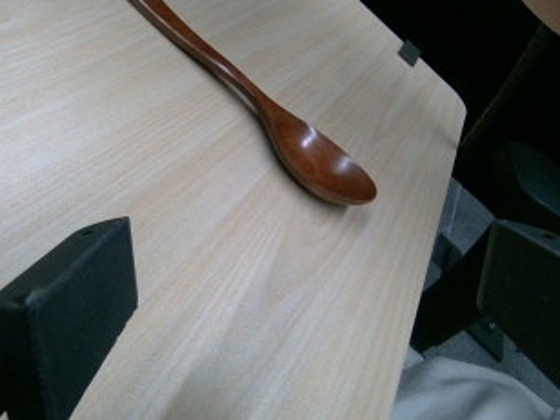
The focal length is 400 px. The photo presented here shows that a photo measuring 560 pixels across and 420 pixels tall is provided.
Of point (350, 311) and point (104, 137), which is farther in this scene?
point (350, 311)

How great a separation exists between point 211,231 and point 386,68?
10.35 inches

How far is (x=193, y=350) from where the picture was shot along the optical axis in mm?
134

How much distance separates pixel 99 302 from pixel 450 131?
0.347m

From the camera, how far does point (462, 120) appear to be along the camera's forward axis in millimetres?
386

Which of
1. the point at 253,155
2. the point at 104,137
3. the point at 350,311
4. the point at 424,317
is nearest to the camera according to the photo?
the point at 104,137

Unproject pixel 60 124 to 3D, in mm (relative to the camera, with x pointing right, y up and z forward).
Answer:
(-85, 33, 151)

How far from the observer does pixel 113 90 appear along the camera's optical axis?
174 millimetres

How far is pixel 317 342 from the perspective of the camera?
16.2cm

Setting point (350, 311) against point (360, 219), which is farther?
point (360, 219)

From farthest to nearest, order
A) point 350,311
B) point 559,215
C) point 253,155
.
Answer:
point 559,215, point 253,155, point 350,311

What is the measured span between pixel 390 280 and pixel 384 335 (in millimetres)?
32

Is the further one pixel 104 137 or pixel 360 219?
pixel 360 219

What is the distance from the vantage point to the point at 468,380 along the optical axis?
0.287 meters

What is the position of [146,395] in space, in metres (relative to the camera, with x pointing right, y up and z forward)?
(-0.041, -0.056, 0.119)

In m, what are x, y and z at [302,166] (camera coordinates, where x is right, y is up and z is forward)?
(0.011, 0.022, 0.200)

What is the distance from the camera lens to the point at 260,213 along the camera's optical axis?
0.599 ft

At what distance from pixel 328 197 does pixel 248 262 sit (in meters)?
0.060

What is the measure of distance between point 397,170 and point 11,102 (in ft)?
0.718

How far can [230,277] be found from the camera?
0.513 feet

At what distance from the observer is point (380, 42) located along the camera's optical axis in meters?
0.378

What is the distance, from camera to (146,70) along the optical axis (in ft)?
0.628

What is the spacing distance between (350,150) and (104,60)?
0.147 meters
